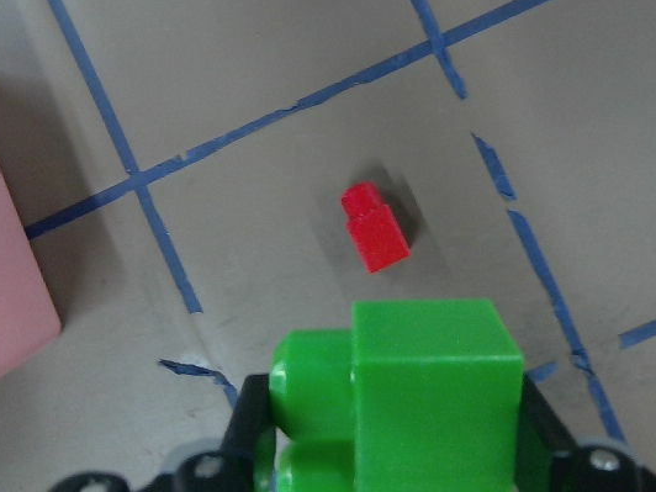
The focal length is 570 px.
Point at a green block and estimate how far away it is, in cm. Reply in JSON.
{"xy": [403, 400], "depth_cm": 12.5}
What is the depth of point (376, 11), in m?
0.399
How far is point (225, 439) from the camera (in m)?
0.121
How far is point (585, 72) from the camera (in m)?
0.389
